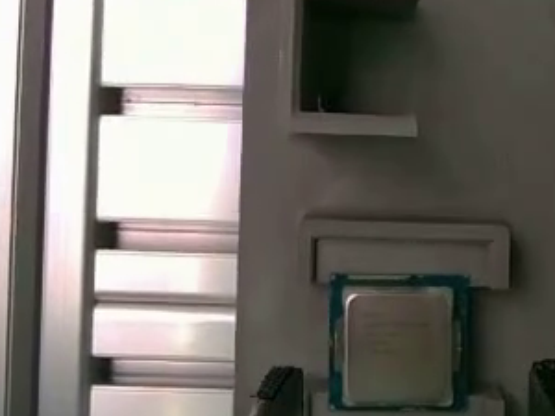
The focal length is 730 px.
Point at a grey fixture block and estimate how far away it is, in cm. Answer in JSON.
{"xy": [335, 246], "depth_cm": 20.1}
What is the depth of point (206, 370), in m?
0.216
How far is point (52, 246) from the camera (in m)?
0.215
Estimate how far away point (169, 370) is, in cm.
21.6
